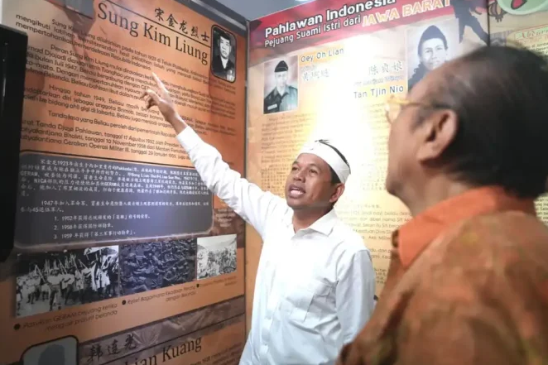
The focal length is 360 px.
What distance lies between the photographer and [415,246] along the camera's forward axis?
0.58 metres

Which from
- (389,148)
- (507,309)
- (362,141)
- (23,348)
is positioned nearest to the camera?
(507,309)

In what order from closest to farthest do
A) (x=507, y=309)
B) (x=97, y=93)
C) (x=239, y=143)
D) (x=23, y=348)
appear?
(x=507, y=309) < (x=23, y=348) < (x=97, y=93) < (x=239, y=143)

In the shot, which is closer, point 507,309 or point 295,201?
point 507,309

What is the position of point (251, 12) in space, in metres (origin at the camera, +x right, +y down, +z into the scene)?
(-0.14, -1.07, 2.26)

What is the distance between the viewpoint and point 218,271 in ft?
6.58

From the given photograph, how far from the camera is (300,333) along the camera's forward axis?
1.40 meters

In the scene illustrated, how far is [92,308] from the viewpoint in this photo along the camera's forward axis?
1.39 metres

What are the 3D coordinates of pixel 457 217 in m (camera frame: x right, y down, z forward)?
(0.28, 0.05, 0.56)

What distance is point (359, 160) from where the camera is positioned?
1862mm

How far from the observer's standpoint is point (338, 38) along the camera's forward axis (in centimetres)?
193

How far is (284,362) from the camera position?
55.1 inches

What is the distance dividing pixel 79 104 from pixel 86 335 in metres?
0.88

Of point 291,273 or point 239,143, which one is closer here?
point 291,273

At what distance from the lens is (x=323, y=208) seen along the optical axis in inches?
62.4

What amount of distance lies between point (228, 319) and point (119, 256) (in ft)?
2.72

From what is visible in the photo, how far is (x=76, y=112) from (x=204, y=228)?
2.78 feet

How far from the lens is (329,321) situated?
54.5 inches

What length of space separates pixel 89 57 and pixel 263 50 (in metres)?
1.06

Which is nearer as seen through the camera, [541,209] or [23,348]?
[23,348]

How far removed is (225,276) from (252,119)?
948mm

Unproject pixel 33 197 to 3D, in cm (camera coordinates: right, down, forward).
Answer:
(-81, 5, 122)

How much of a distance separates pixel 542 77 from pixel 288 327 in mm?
1171
